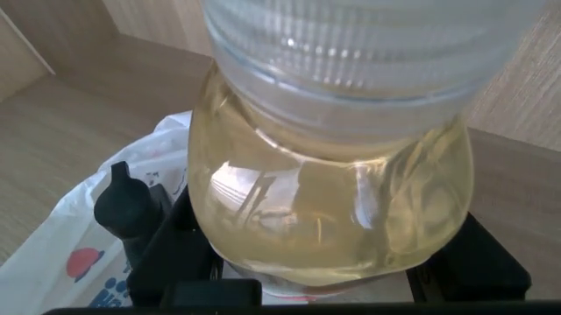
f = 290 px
Give me the range from the camera to point (557, 234). Report lengths in m. No need to be exact.
0.27 metres

Under 0.12 metres from the camera, point (12, 233)? Return a boolean.
False

depth of point (33, 121)
Report lengths in m. No need to be exact.
0.43 metres

Looking at this photo, is point (84, 135) farther from the camera than point (479, 179)? Return a boolean.
True

Where along the depth axis is point (42, 109), counting from the camera? Report lengths in m. No need to be exact.
0.45 metres

